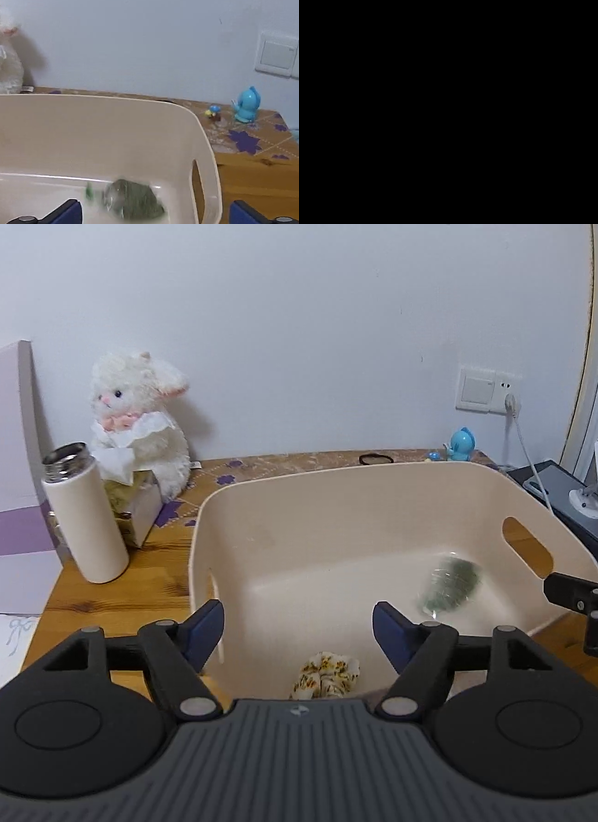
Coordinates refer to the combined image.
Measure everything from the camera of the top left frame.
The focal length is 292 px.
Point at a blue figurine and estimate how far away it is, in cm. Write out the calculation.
Location: (246, 104)
Opposite edges: (240, 123), (253, 86)
Apparent size = sqrt((253 - 240)**2 + (123 - 86)**2) = 39 px
Real size ~ 7.5 cm
Depth = focal length * real size / apparent size = 292 * 7.5 / 39 = 56.2 cm
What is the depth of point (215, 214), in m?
0.18
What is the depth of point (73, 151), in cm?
34.7
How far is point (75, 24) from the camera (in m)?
0.56
